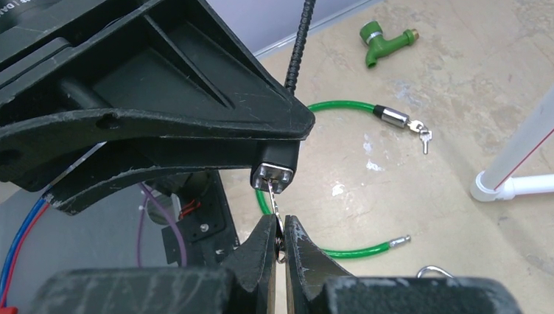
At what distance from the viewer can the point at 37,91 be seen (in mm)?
111

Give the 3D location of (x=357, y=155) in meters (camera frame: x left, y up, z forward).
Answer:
(-0.134, 0.002, 0.528)

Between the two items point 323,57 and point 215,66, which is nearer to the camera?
point 215,66

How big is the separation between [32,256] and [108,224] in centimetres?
17.4

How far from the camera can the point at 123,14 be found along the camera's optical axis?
0.14 meters

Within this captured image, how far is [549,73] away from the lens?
495mm

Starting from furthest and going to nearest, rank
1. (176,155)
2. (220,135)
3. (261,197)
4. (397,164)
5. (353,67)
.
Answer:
(353,67)
(261,197)
(397,164)
(176,155)
(220,135)

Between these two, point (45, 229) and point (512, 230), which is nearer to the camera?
point (512, 230)

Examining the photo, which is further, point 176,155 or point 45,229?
point 45,229

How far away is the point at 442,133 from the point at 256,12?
437mm

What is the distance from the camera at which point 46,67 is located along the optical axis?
111 millimetres

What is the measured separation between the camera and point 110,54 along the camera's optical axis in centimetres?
12.5

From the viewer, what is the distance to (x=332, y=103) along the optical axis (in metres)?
0.58

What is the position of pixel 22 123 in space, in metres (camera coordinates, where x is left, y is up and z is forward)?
(0.081, 0.011, 0.104)

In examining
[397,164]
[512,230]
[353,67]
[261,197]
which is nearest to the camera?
[512,230]

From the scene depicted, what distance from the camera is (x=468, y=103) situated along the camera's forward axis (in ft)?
1.68

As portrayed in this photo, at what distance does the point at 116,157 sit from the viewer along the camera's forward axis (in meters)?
0.16

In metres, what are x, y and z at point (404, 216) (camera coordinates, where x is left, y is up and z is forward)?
(-0.190, -0.088, 0.465)

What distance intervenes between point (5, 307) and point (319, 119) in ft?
2.13

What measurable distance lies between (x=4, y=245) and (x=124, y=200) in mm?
279

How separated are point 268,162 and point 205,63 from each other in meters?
0.05

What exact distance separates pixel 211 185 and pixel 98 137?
45.2 centimetres

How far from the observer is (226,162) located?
0.17 m
